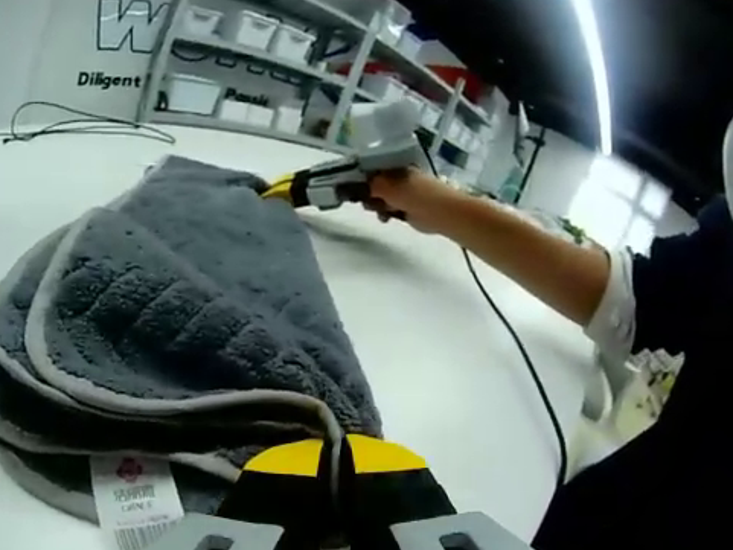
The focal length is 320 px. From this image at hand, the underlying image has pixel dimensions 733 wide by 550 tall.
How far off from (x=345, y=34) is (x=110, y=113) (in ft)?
6.97

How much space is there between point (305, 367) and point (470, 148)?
4.70 m

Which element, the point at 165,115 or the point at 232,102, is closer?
the point at 165,115

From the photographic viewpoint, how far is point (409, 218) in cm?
36.7

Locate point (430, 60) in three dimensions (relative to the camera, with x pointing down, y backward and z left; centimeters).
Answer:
(-280.4, -348.9, -90.1)

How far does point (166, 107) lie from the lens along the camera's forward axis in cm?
174.4

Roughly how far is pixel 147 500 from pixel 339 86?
117.66 inches

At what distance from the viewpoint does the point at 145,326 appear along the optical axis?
0.10 m

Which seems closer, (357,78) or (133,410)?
(133,410)

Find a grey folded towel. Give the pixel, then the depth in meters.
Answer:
(176, 313), 0.103 meters

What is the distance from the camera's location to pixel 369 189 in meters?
0.34

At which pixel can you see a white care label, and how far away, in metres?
(133, 498), 0.068 metres

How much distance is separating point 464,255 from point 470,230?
8.85 inches

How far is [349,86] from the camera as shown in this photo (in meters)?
2.37

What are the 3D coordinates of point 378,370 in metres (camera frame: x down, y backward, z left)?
(0.059, -0.193, -0.008)

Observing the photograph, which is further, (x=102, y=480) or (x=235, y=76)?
(x=235, y=76)

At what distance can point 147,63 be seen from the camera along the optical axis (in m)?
1.63

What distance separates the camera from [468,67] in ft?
12.90

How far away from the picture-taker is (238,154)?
2.191ft
